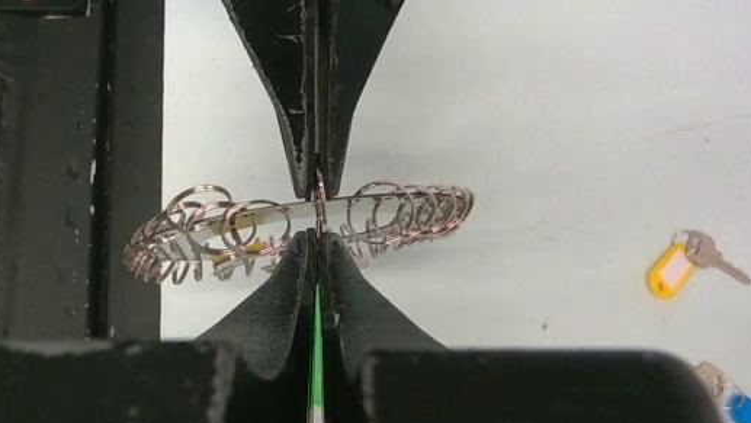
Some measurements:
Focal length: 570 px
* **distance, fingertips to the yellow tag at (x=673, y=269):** 35 cm.
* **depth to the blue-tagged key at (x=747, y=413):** 37 cm.
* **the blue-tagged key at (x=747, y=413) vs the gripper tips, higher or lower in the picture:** Lower.
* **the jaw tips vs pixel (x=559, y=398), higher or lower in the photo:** Higher.
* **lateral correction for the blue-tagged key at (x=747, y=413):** Right.
